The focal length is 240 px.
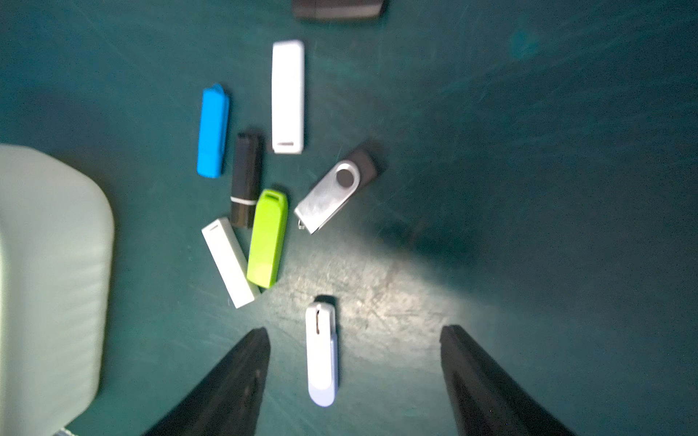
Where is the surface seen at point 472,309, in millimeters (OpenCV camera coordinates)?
(66, 50, 129)

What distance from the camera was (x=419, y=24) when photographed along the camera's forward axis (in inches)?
4.94

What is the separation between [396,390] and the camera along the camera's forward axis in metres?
0.146

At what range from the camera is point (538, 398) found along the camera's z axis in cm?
12.3

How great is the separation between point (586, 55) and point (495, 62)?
3.6cm

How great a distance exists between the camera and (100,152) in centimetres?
20.6

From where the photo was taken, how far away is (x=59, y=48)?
211mm

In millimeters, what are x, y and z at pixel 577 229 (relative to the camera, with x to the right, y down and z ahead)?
(106, 9, 113)

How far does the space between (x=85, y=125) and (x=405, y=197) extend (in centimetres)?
27.5

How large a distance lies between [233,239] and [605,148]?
209mm

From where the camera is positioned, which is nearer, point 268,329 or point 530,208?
point 530,208

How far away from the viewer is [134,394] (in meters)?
0.221

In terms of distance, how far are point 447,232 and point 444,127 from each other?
51 mm

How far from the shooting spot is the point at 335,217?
0.148 metres

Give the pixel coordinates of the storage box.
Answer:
[49, 264]

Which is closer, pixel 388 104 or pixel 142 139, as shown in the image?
pixel 388 104

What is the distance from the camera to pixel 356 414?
156 millimetres

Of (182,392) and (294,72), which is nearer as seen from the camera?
(294,72)
